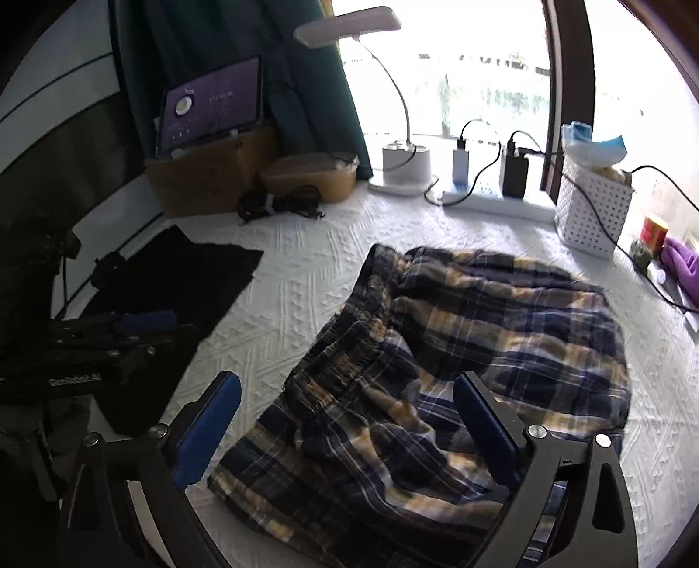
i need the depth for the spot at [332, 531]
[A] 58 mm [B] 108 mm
B
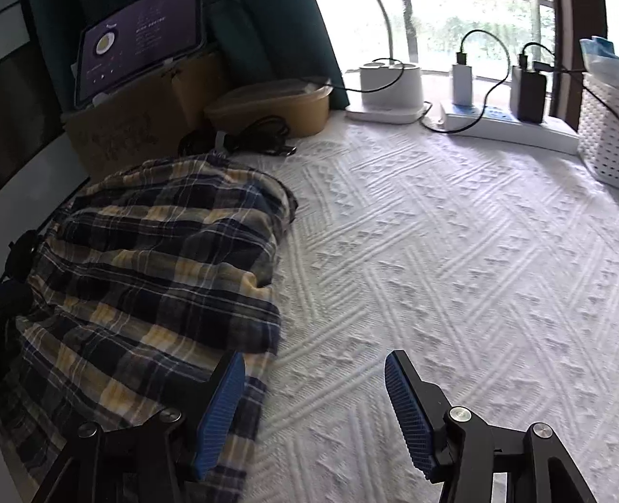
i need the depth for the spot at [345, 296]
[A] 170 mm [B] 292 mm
A
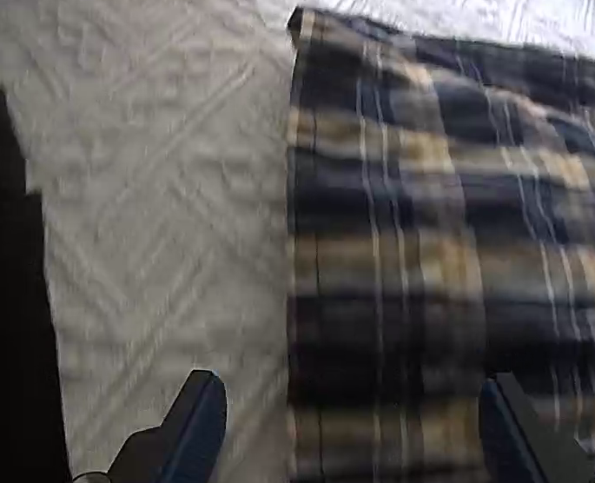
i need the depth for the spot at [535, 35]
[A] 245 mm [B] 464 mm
A
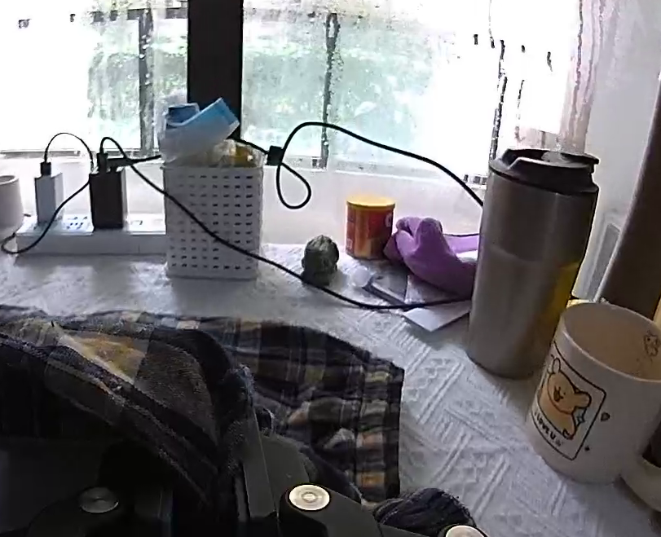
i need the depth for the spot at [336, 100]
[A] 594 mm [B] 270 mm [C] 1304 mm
A
